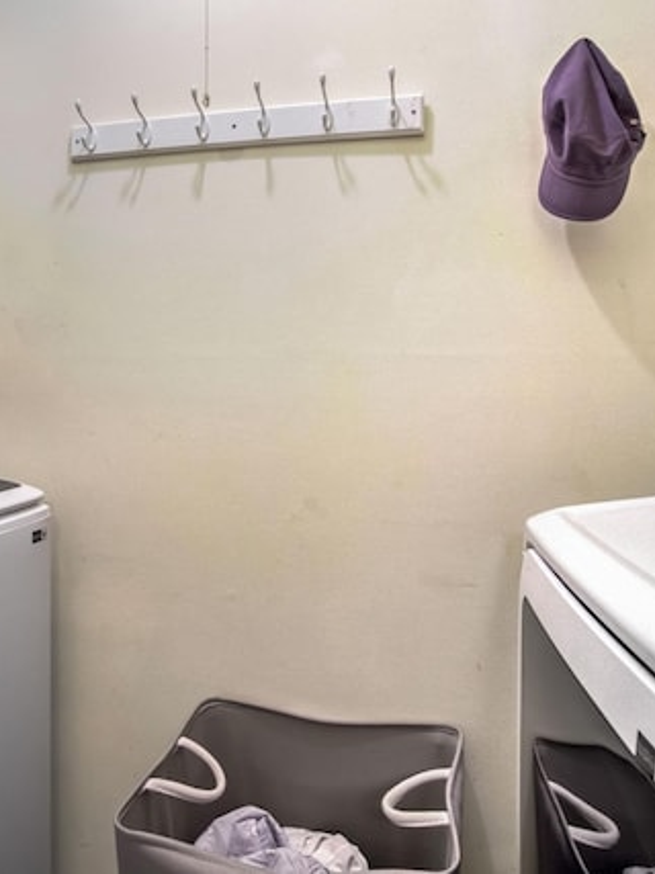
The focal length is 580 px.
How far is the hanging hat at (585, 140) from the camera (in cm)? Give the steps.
Edge pixels: (590, 38), (583, 221)
True size: about 28.3 cm
Size in pixels = sqrt((590 - 583)^2 + (221 - 38)^2) = 183 px
Distance from the camera = focal length * true size / size in pixels = 580 * 28.3 / 183 = 89.7 cm
